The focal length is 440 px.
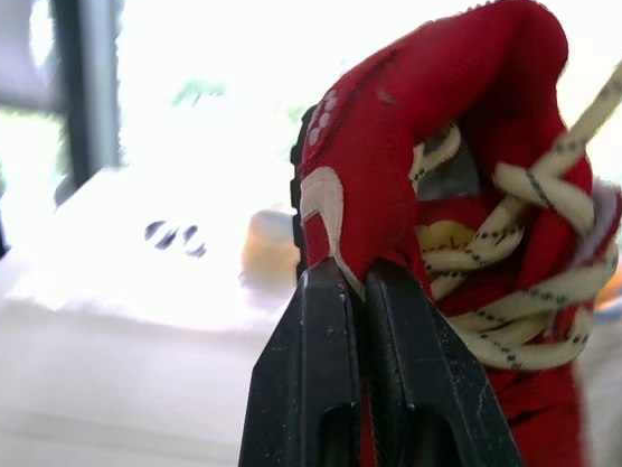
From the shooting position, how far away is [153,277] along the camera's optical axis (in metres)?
0.471

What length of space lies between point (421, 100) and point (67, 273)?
18.07 inches

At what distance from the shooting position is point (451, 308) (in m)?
0.112

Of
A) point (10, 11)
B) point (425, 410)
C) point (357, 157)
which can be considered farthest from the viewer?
point (10, 11)

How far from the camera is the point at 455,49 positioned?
0.300ft

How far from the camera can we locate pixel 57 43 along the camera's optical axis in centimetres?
81.0

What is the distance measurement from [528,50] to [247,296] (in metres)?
0.408

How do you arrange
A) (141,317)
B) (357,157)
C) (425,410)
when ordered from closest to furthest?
(425,410)
(357,157)
(141,317)

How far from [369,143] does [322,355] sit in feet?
0.142

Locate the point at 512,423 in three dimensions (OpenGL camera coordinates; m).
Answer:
(0.048, -0.045, -0.104)

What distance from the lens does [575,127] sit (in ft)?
0.339

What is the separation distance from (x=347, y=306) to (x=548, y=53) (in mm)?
72

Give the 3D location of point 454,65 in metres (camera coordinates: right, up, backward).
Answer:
(0.030, 0.035, -0.092)

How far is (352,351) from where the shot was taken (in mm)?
66

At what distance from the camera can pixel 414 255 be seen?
0.087 meters

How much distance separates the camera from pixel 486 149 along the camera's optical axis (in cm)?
11.3

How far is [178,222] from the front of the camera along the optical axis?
583 millimetres

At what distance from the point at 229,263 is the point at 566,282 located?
0.445 m

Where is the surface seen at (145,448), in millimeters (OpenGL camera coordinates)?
(-116, -151, -305)

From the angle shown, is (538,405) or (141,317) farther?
(141,317)

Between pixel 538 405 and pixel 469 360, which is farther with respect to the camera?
pixel 538 405

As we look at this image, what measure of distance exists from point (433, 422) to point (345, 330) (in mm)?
18

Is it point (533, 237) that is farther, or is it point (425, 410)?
point (533, 237)
